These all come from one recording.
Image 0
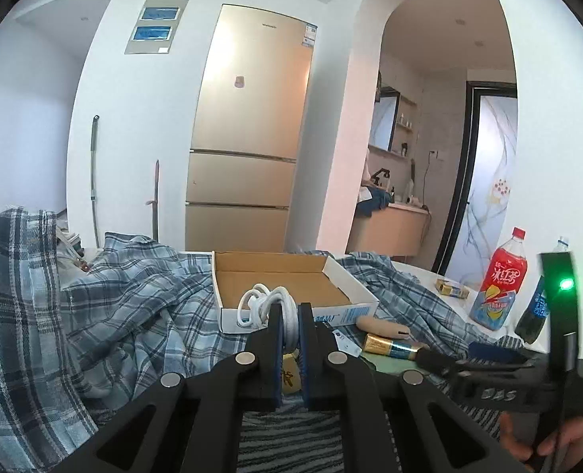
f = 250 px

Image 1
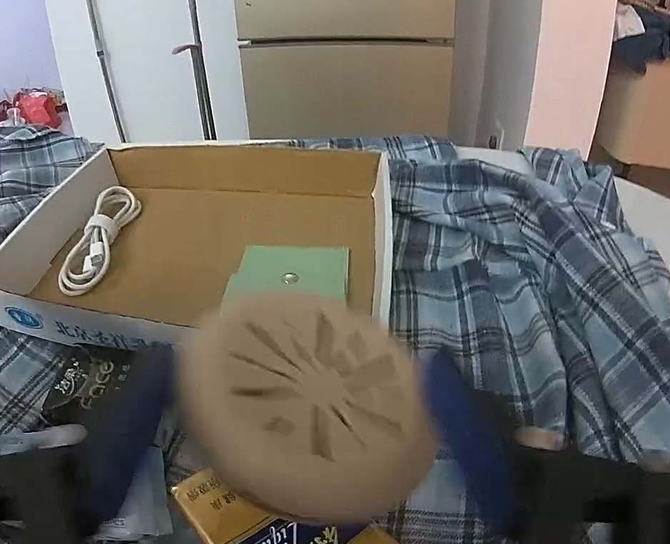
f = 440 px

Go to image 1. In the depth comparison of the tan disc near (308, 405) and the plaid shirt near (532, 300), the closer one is the tan disc.
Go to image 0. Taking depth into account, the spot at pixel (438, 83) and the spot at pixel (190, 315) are 274.9 centimeters apart.
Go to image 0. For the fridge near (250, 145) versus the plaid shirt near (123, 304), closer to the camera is the plaid shirt.
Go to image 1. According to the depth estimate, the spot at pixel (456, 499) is 16.8 centimeters from the camera.
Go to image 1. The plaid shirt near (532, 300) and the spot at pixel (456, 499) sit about 12.6 centimeters from each other.
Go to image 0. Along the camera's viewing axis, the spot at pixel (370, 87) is 129.2 centimeters out.
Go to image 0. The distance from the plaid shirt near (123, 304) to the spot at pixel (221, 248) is 95.5 centimeters.
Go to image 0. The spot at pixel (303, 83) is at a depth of 107.8 centimeters.
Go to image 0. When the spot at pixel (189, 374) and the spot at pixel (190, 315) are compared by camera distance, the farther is the spot at pixel (190, 315).
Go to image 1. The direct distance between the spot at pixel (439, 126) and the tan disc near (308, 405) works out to 107.4 centimeters.
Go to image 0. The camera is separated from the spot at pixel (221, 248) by 120.4 centimeters.
